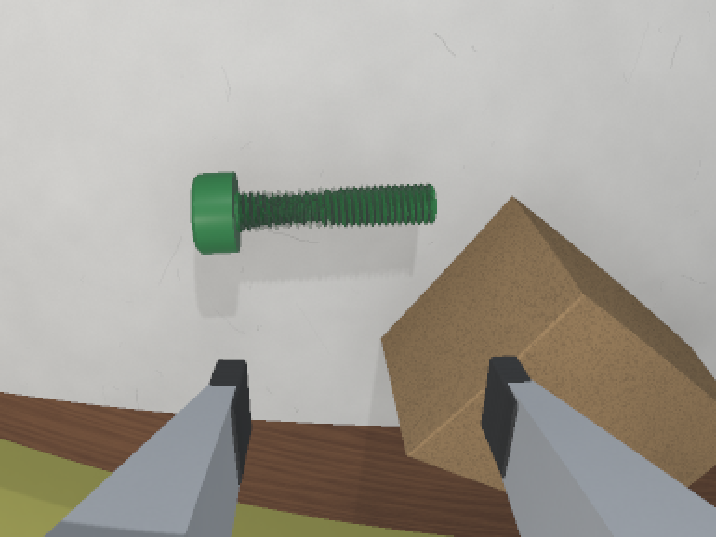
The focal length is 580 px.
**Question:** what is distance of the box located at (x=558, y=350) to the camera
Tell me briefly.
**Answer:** About 19.2 cm from the camera.

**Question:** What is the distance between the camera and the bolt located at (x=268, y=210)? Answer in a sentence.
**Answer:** It's roughly 20.8 cm from the lens.

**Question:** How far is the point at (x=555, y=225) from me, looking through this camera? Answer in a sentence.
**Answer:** The depth is 25.0 cm.

